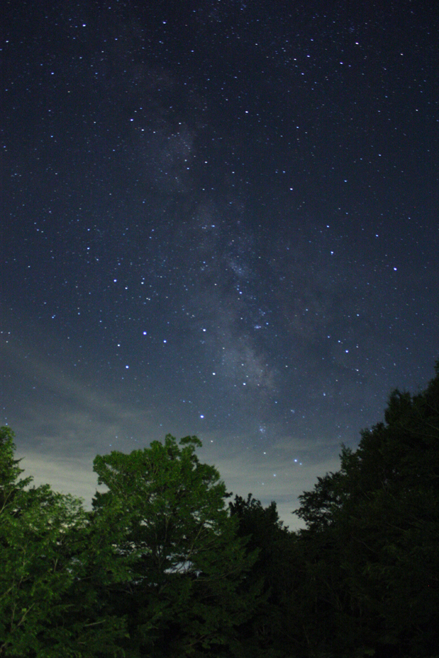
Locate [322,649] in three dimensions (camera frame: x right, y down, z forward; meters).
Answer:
(5.36, 16.60, 22.17)

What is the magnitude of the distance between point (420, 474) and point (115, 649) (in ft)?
47.5

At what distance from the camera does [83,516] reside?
1305cm

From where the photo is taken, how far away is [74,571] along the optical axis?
12.1 meters

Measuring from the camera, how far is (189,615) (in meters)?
20.2

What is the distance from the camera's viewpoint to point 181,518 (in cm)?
2072

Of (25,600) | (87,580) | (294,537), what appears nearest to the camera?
(25,600)

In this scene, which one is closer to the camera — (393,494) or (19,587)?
(19,587)

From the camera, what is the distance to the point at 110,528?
13594 millimetres

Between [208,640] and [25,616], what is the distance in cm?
1233

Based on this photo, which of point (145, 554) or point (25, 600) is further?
point (145, 554)

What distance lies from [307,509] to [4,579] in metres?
35.2

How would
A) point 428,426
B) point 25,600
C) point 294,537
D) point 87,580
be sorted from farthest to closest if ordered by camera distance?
point 294,537 > point 428,426 > point 87,580 > point 25,600

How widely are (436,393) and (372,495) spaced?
625 centimetres

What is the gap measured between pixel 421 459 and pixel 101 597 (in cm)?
1420

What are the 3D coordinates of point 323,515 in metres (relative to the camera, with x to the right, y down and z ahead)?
(9.70, 17.41, 39.91)

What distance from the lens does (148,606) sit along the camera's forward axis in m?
18.1

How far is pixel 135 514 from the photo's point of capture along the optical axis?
1930cm

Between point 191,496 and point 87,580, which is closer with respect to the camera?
point 87,580

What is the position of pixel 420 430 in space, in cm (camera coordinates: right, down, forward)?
(880, 443, 1875)

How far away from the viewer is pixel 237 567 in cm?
2058

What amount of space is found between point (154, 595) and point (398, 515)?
1135 cm

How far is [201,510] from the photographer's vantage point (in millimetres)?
21078
